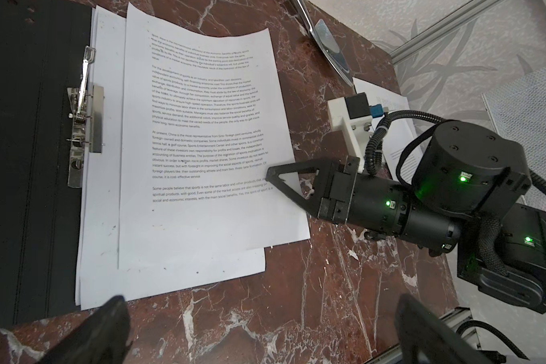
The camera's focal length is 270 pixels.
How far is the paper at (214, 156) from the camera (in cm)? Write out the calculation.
Real size ≈ 30.2 cm
Edge pixels: (214, 37), (214, 252)
Size in pixels = 252 − 37 = 215 px
Distance from the camera = focal length × real size / size in pixels = 270 × 30.2 / 215 = 37.9 cm
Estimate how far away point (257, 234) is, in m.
0.370
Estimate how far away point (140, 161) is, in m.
0.307
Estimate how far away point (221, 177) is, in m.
0.362
